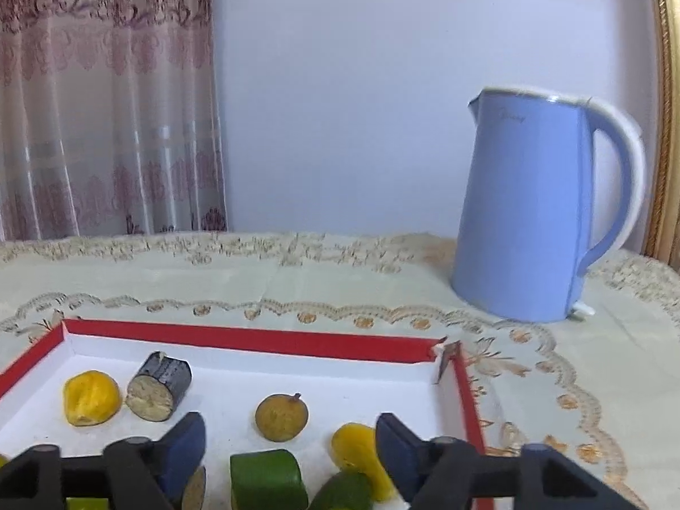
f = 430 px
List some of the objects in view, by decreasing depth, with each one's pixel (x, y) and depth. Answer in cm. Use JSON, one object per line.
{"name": "blue electric kettle", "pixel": [524, 252], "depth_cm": 36.6}
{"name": "yellow vegetable piece", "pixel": [91, 397], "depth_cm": 25.6}
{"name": "round brown fruit", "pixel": [279, 418], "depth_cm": 24.4}
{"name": "yellow vegetable piece", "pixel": [353, 446], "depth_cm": 21.6}

